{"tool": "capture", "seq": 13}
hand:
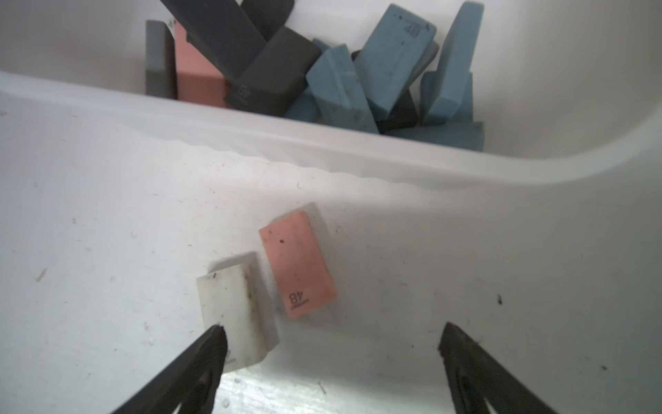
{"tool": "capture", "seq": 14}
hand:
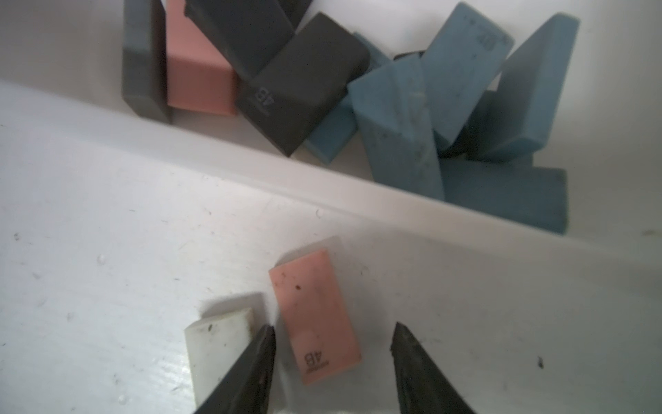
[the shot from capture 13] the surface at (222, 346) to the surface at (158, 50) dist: 5 inches
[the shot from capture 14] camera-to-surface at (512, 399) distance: 4 inches
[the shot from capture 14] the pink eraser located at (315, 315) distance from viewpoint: 4 inches
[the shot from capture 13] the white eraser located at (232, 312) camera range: 4 inches
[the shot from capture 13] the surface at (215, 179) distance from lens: 5 inches
